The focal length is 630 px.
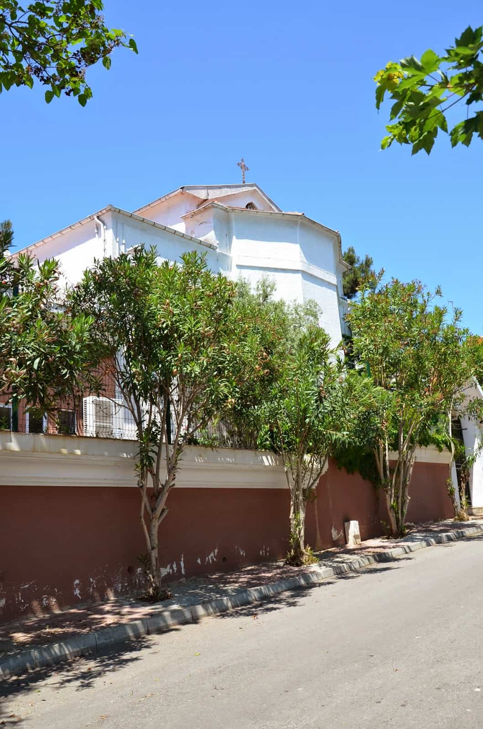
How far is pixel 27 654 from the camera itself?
705 centimetres

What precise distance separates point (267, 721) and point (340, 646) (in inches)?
89.8

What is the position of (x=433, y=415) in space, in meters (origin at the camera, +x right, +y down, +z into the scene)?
(5.83, 1.54, 19.11)

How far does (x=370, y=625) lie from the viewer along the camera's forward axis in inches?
302

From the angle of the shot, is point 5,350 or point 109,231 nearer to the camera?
point 5,350

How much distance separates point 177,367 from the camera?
945 cm

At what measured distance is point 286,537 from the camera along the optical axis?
48.2 feet

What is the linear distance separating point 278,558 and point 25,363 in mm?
9032

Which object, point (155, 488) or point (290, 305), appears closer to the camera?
point (155, 488)

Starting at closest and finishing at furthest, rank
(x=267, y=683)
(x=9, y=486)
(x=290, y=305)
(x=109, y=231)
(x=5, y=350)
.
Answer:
1. (x=267, y=683)
2. (x=5, y=350)
3. (x=9, y=486)
4. (x=109, y=231)
5. (x=290, y=305)

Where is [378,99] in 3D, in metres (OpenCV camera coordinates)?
(0.76, -1.46, 3.48)

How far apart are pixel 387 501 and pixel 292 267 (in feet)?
32.2

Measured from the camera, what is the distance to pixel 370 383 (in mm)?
13469

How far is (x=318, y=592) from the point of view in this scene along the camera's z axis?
35.1 ft

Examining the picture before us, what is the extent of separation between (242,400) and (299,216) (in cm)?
1461

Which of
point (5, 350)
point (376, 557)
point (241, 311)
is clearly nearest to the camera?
point (5, 350)

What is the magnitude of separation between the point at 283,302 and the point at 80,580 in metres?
13.8

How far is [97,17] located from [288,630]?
7.53 m

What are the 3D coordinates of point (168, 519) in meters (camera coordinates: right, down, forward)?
(-1.31, 2.81, 11.42)

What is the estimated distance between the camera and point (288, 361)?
1310cm

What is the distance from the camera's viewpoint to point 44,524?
30.5 feet

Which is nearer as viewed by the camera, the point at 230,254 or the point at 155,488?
the point at 155,488

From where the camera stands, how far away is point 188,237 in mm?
21062
